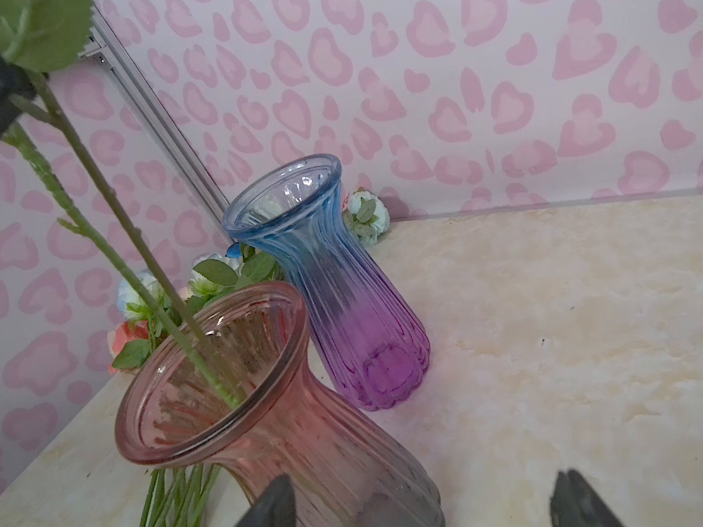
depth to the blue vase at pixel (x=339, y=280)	36.0 centimeters
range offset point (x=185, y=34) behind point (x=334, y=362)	31.1 centimeters
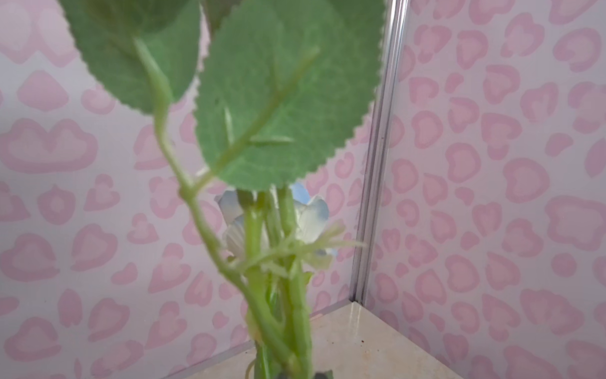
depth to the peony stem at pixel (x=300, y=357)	8.6 centimeters
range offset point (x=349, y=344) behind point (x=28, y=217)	26.0 centimeters
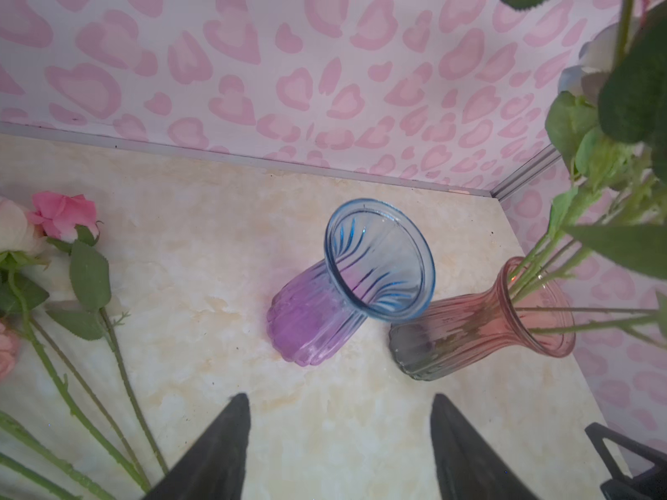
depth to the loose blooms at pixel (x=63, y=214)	30.1 centimeters
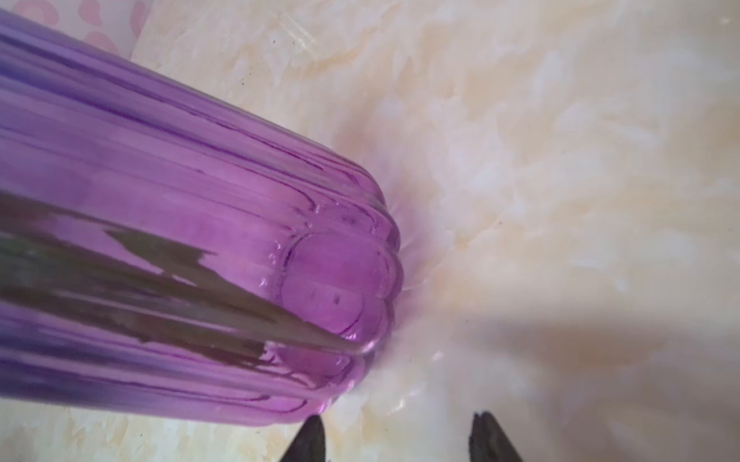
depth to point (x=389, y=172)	17.9 centimeters
